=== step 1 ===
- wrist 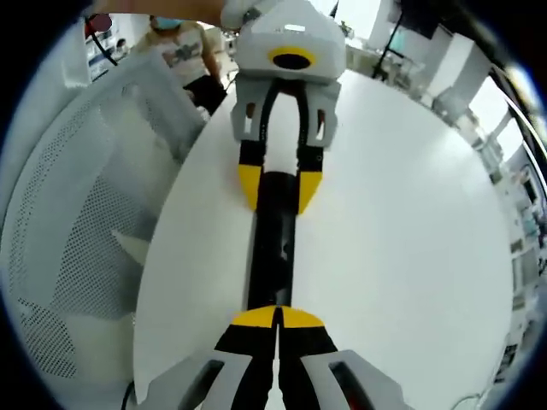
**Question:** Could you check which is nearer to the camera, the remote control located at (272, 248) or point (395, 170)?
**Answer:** The remote control located at (272, 248)

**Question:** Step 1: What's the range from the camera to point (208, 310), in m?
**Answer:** 0.141 m

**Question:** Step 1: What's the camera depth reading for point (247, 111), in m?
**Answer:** 0.136 m

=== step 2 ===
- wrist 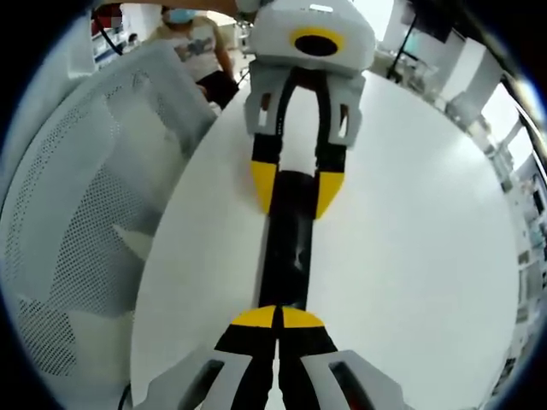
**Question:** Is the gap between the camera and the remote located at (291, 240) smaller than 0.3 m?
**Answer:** Yes

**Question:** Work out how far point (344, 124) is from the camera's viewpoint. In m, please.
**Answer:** 0.231 m

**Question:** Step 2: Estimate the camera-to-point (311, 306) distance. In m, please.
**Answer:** 0.138 m

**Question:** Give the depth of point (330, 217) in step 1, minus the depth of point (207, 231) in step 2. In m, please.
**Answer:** 0.034 m

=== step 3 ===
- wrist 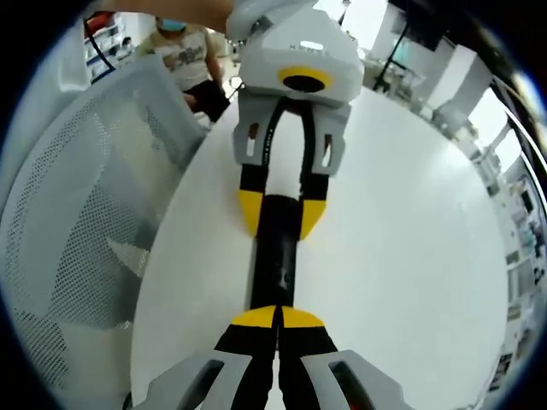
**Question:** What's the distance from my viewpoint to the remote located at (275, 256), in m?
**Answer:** 0.159 m

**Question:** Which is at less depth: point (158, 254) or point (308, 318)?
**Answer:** Point (308, 318)

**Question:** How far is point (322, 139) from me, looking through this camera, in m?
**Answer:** 0.132 m

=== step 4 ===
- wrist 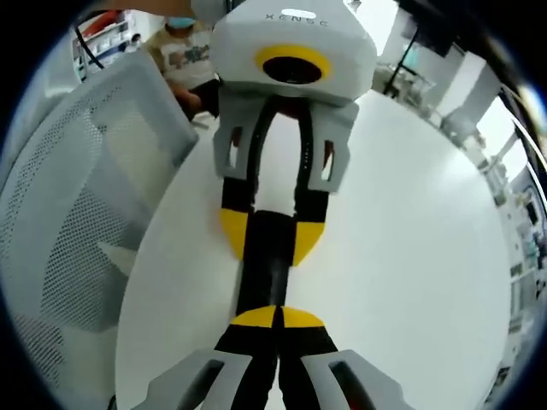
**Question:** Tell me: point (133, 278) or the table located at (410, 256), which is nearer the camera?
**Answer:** Point (133, 278)

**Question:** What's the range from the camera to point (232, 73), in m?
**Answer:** 0.065 m

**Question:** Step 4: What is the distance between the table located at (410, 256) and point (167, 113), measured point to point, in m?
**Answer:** 0.346 m

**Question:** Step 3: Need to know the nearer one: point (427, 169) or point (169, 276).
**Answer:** Point (169, 276)

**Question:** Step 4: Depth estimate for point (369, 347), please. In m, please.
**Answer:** 0.126 m

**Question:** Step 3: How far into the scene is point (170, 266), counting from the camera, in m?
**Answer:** 0.152 m

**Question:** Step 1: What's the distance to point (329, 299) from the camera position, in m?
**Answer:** 0.156 m

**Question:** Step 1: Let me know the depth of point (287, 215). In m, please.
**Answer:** 0.172 m

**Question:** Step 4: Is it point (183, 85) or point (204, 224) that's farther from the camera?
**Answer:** Point (183, 85)

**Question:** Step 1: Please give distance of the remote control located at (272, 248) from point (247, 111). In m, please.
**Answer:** 0.123 m

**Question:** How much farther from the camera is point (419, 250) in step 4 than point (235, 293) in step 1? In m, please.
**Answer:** 0.029 m

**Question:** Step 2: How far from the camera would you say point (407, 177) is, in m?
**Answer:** 0.206 m

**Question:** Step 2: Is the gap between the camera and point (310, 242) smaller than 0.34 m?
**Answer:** Yes

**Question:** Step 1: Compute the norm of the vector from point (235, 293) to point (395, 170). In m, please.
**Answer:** 0.284 m

